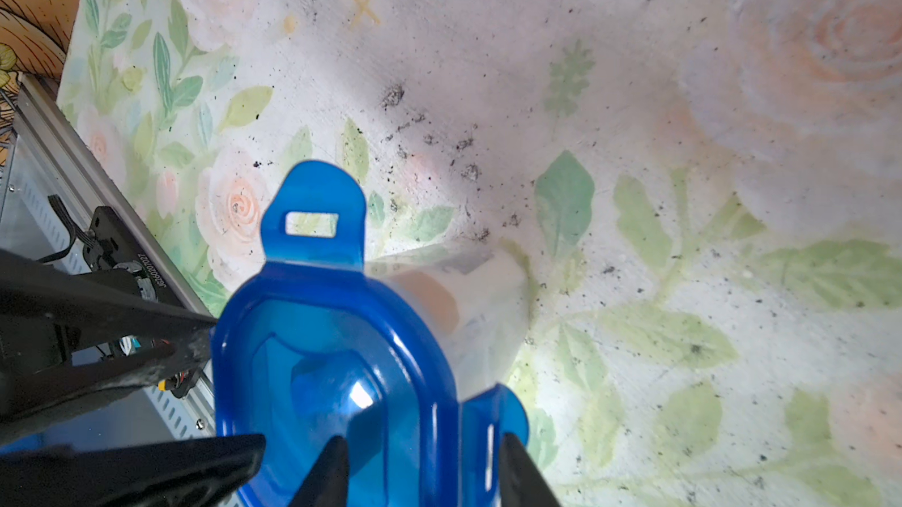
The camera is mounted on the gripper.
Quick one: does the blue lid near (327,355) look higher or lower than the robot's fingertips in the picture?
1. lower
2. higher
2
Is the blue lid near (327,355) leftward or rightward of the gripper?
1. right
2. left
2
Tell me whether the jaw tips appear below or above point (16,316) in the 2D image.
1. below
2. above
1
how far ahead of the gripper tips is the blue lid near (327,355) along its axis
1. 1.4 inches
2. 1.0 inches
2
